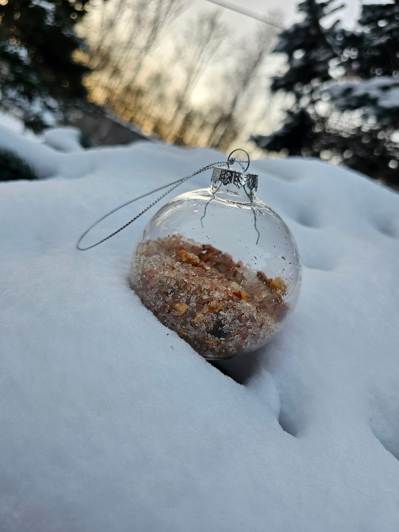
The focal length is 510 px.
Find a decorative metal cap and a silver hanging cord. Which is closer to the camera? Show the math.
Decorative metal cap: at (234, 178), depth ≈ 22.6 cm
Silver hanging cord: at (159, 199), depth ≈ 25.1 cm
Compare the depths: 22.6 < 25.1
Closer to the camera: decorative metal cap
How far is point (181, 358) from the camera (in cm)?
19.7
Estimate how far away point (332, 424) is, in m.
0.203
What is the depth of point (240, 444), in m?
0.179
